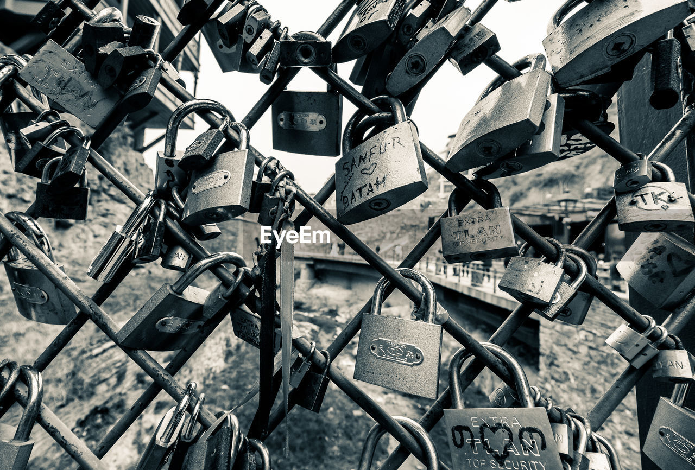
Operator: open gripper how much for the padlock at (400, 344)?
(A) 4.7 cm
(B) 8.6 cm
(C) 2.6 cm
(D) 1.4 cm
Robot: (A) 4.7 cm
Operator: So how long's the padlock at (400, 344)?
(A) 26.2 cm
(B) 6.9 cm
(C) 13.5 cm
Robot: (B) 6.9 cm
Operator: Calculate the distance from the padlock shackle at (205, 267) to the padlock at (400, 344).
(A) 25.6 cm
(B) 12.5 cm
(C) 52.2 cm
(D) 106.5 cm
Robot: (B) 12.5 cm
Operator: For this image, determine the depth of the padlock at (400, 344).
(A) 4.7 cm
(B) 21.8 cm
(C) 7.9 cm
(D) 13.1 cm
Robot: (B) 21.8 cm
